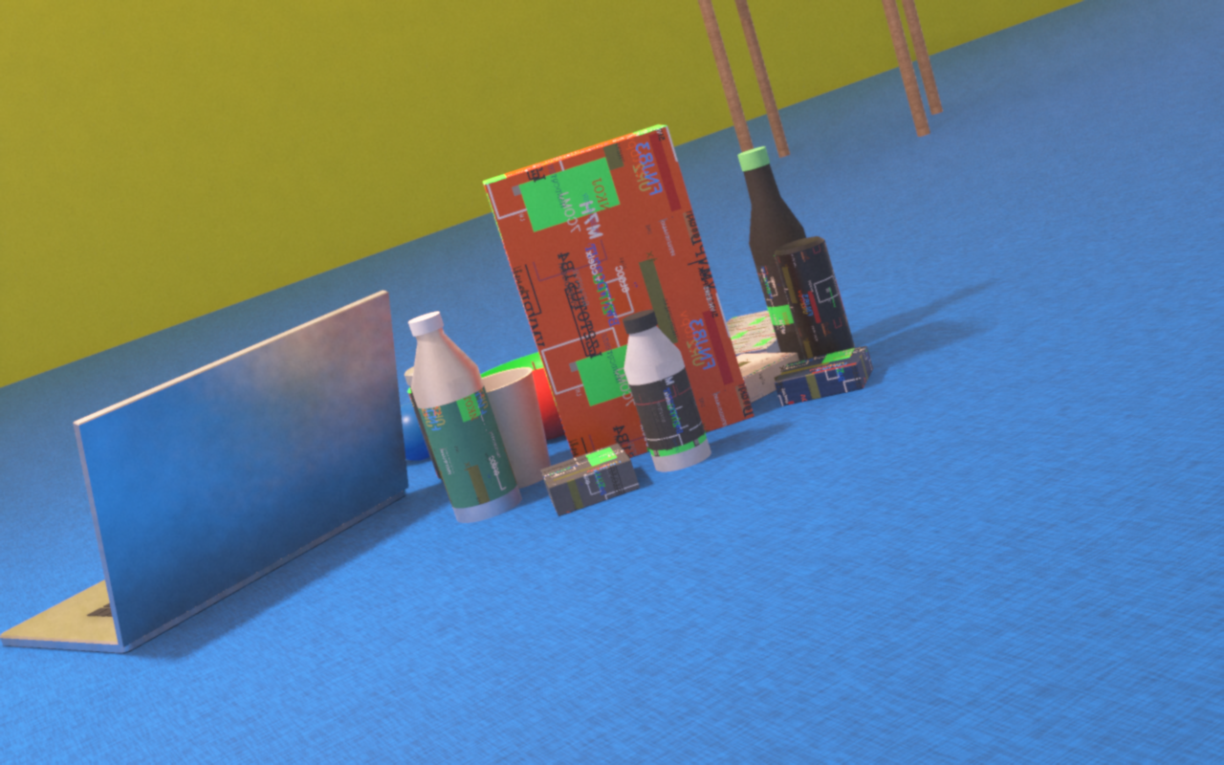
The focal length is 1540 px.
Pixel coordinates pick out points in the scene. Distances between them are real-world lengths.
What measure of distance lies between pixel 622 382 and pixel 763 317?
442 millimetres

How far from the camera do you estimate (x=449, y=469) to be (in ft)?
4.689

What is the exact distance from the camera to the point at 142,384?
10.832 ft

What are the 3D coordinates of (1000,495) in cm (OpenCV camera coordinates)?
(27.3, 7.9, 108.1)

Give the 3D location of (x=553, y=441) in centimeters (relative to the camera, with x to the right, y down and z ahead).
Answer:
(-6.3, 6.3, 165.0)

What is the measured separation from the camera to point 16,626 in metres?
1.537

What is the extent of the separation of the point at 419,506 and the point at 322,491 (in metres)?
0.100

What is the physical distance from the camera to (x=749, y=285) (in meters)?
2.199

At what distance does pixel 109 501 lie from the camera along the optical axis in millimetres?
1315

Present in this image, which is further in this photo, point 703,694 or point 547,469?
point 547,469

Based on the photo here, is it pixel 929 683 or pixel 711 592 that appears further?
pixel 711 592

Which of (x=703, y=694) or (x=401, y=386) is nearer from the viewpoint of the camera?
(x=703, y=694)

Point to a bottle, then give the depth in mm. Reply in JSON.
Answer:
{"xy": [663, 396], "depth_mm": 1380}

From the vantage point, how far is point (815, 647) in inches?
36.62

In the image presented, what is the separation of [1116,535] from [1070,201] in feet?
3.940

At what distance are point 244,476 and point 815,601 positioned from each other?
643 millimetres

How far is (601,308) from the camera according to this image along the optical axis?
145.6 centimetres

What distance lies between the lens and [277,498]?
1471 millimetres
